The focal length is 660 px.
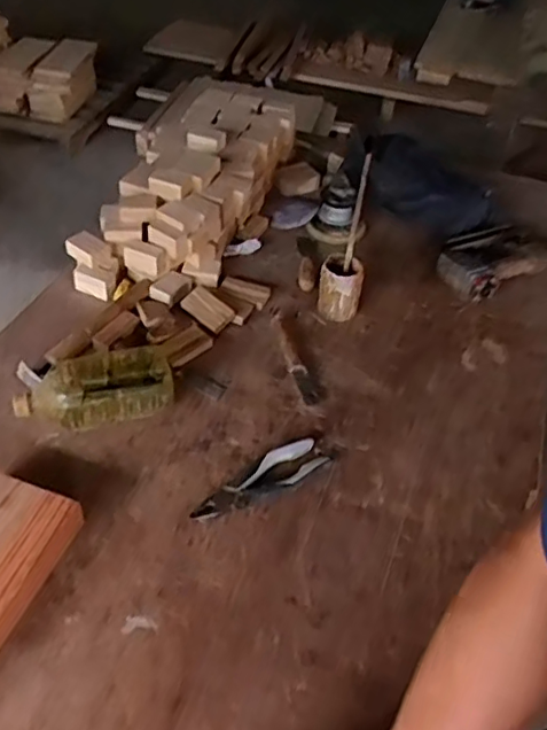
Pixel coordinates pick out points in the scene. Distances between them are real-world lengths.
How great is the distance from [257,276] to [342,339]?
0.209 meters

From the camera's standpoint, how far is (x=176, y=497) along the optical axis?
840 mm

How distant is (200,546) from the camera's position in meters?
0.792

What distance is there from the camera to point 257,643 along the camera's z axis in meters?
0.719

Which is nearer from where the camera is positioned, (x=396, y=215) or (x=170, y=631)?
(x=170, y=631)

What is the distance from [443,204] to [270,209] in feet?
1.107

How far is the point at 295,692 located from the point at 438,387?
486 mm

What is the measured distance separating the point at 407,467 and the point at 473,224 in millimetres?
578

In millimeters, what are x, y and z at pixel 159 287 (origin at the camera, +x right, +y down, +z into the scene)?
(-194, -132, 1123)

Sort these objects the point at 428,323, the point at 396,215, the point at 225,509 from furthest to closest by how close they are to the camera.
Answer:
1. the point at 396,215
2. the point at 428,323
3. the point at 225,509

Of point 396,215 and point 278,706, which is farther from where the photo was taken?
point 396,215

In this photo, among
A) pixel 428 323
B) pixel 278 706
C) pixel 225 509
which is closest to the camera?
pixel 278 706

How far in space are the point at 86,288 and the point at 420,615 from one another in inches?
28.35

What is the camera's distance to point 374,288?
3.864 feet

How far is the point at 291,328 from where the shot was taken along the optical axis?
1085 millimetres

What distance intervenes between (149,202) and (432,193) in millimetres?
540

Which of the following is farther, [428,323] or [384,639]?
[428,323]

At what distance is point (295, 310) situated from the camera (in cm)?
110.5

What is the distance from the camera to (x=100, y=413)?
88.0cm

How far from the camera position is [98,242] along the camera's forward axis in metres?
1.102

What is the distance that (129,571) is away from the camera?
0.766 m

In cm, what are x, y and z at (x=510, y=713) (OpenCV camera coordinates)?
(15.9, 23.3, 44.9)

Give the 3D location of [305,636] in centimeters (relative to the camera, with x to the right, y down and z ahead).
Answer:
(3.5, 29.7, 72.9)
